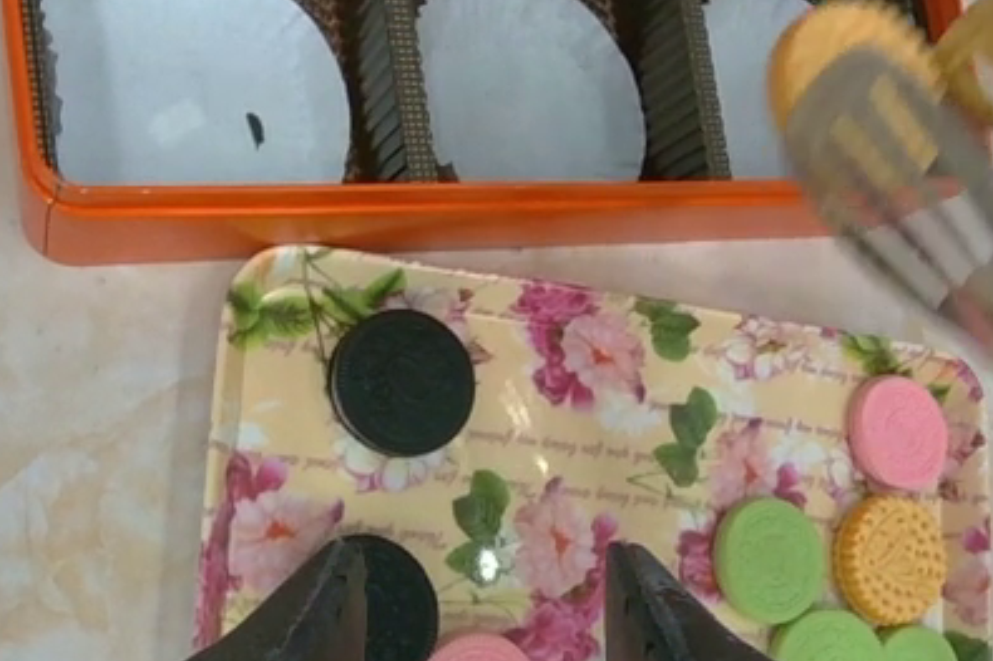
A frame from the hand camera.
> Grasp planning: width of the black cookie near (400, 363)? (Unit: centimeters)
4.6 centimeters
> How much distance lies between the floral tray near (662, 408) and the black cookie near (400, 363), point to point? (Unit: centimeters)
10.1 centimeters
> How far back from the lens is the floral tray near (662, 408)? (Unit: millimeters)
385 millimeters
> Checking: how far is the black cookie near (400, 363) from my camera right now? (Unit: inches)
13.3 inches
